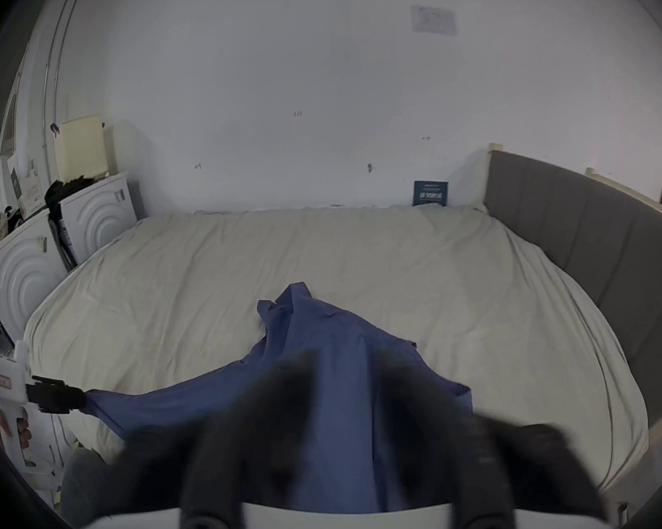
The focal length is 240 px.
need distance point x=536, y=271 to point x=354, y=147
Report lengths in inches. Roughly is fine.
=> Around 36 in, point to point.
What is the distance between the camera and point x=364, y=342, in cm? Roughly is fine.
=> Point x=364, y=342 sits about 36 cm away.
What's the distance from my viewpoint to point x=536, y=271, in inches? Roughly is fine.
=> 18 in, roughly.
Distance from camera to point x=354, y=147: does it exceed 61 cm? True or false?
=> true
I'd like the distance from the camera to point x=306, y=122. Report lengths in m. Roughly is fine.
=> It's roughly 0.98 m from the lens.
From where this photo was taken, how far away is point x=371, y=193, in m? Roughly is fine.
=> 1.12 m, roughly.
